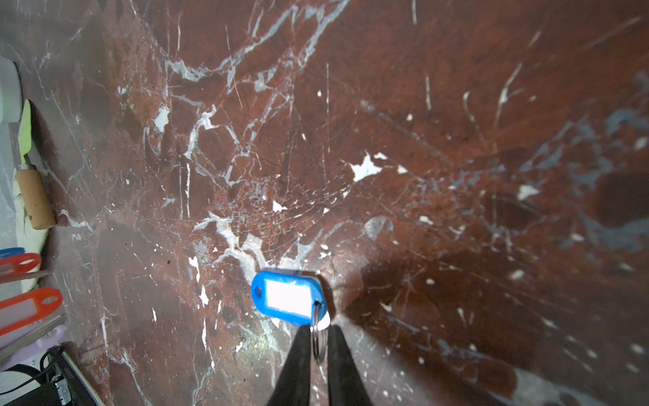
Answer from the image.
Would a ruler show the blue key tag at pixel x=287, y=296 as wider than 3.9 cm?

No

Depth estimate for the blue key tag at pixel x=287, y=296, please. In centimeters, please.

12 cm

